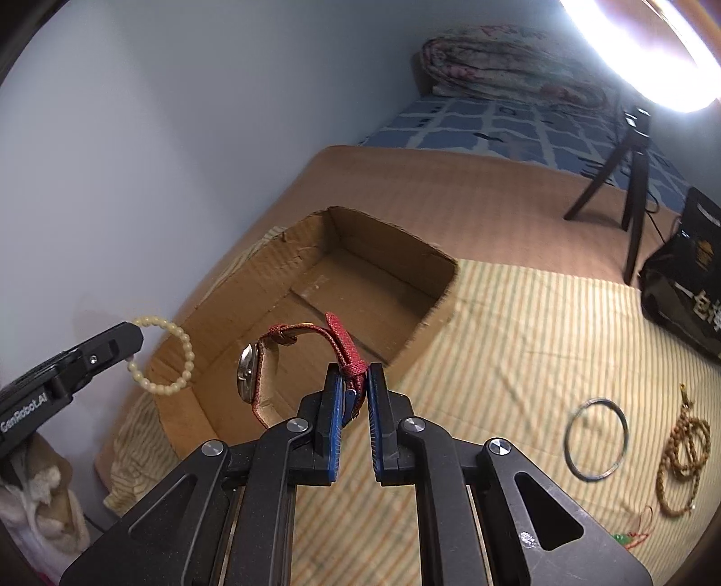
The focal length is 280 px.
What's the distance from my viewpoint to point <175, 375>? roughly 23.6 cm
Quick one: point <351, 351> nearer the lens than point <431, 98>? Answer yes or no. yes
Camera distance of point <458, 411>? roughly 19.3 cm
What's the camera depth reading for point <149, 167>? roughly 25.9 cm
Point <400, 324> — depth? roughly 24.5 cm
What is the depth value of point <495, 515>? roughly 4.7 cm
